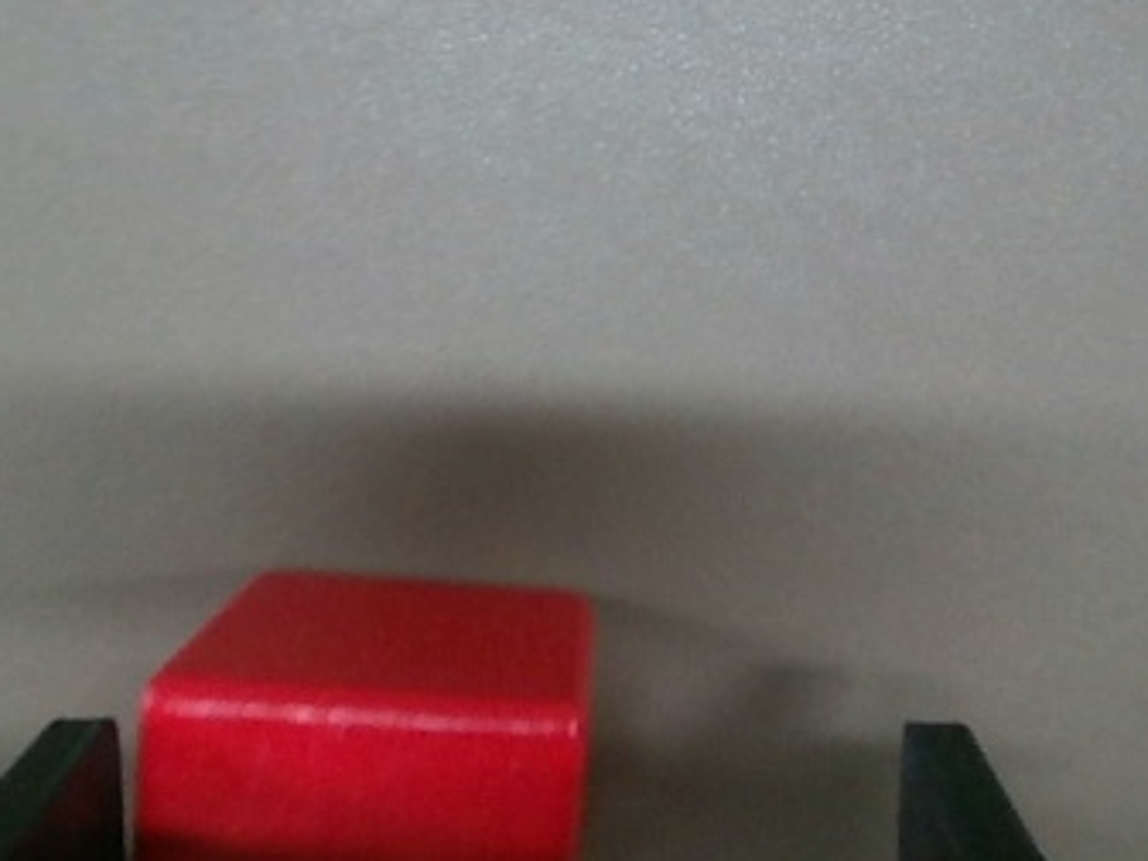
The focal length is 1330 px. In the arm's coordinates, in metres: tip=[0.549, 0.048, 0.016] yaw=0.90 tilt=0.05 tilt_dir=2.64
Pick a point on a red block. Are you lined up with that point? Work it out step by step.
Red block: at (363, 749)
Spot straight below the gripper: (515, 754)
Gap right in the image ~ -0.015 m
Gap up in the image ~ 0.009 m
Image right, in the arm's axes = (cos(yaw), sin(yaw)) = (cos(0.90), sin(0.90)) = (0.622, 0.783)
Image up, in the arm's axes = (-sin(yaw), cos(yaw)) = (-0.783, 0.622)
Move = gap right * image right + gap up * image up = -0.015 * (0.622, 0.783) + 0.009 * (-0.783, 0.622) = (-0.016, -0.006) m
Goal = tip + move = (0.549, 0.048) + (-0.016, -0.006) = (0.533, 0.042) m
Distance to move = sqrt((-0.016)**2 + (-0.006)**2) = 0.017 m
Lined up (within 0.02 m)? 0.017 < 0.02, so yes
